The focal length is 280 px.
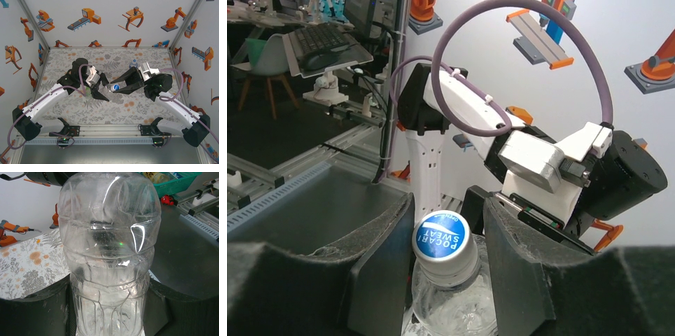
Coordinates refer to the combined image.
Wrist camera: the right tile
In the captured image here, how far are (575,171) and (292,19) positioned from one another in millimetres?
3076

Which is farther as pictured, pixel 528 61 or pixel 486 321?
pixel 528 61

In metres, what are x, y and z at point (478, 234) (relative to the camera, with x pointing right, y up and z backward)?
(0.022, -0.058, -0.237)

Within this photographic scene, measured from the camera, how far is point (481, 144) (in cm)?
35.1

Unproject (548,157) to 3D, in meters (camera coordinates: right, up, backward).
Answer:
(0.063, 0.006, -0.183)

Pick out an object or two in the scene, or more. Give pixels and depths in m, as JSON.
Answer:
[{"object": "cap", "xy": [441, 240], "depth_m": 0.128}]

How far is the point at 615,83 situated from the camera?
641 mm

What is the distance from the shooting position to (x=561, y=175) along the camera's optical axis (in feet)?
0.63

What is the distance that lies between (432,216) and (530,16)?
2.135 feet

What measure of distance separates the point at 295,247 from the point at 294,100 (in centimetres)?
301.2

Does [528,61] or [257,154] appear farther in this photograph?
[257,154]

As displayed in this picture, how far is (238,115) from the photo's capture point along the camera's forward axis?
2.74 m

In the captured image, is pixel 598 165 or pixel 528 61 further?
pixel 528 61

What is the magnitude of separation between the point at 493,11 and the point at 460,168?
43.5cm

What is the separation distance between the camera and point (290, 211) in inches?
28.14

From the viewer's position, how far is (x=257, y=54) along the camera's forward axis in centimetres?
250.1

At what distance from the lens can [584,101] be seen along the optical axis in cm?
67.8

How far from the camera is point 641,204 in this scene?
74.4cm
